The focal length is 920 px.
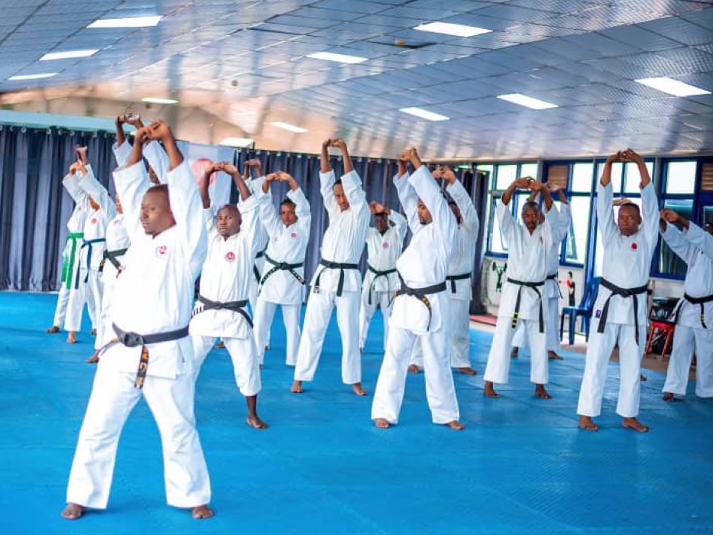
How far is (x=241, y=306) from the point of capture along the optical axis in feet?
17.4

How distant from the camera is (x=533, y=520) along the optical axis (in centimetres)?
411

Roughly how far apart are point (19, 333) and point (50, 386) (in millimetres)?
2591

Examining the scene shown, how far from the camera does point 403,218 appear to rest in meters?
9.51

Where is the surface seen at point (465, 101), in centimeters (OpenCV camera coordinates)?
(124, -189, 1052)

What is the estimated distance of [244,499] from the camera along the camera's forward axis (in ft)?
13.2

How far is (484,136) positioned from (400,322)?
24.2ft

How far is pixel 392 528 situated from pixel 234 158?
33.0 ft

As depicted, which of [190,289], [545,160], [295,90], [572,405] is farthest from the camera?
[545,160]

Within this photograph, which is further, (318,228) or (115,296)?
(318,228)

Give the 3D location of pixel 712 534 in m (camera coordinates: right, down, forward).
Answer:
(1.58, 1.19, 4.15)

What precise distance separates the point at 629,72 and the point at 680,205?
4.73 meters

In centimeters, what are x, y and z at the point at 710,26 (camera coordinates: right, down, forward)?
(243, -166, 643)

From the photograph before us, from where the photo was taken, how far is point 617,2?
6094 millimetres

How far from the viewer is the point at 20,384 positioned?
6.20m

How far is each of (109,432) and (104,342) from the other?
3.42 meters

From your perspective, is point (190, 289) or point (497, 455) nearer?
point (190, 289)

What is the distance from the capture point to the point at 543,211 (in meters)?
8.59

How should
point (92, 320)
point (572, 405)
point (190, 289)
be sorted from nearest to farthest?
point (190, 289)
point (572, 405)
point (92, 320)

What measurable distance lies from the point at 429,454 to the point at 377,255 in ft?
11.4

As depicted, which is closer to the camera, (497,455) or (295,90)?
(497,455)

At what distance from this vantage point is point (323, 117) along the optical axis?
523 inches

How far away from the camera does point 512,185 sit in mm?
6702
